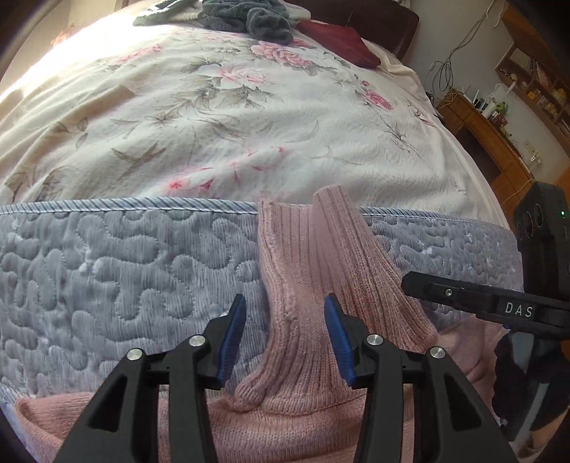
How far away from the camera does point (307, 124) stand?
248mm

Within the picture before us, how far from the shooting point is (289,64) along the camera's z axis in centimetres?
34.3

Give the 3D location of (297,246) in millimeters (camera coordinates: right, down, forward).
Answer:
(9, 3, 150)

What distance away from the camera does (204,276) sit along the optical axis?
136 mm

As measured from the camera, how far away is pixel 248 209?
166mm

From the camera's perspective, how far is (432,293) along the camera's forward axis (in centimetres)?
12.9

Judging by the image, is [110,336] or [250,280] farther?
[250,280]

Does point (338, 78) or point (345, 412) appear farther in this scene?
point (338, 78)

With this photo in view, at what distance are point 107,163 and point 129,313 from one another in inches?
4.79

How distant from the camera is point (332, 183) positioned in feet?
0.68

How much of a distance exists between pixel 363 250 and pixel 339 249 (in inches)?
0.69

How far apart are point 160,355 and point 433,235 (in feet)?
0.94

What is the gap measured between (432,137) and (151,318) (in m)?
0.62

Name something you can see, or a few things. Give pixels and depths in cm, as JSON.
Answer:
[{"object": "pink knit garment", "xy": [295, 420], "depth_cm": 9.1}, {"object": "blue-grey mattress", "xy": [106, 270], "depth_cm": 10.4}, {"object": "flowered bedspread", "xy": [213, 118], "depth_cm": 19.3}]

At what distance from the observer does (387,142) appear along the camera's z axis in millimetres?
302

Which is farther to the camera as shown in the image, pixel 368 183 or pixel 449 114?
pixel 449 114

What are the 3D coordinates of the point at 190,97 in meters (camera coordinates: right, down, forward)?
(-0.115, -0.177, 0.207)

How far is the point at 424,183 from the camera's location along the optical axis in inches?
10.84
